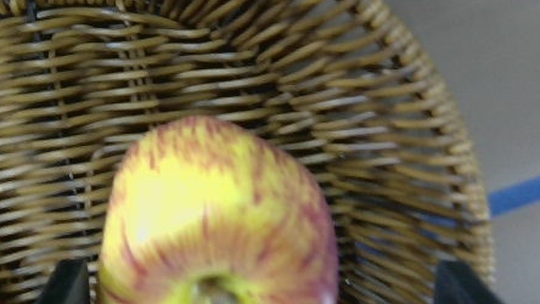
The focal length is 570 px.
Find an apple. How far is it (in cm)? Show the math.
Pixel: (217, 288)
Edge pixels: (101, 249), (336, 249)
Span in pixels = 336 - 101 = 235 px
Real span ~ 6.6 cm
Distance from the camera = focal length * real span / span in pixels = 570 * 6.6 / 235 = 16.0 cm
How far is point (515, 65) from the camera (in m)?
0.220
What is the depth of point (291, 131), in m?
0.210
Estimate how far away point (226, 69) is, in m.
0.202
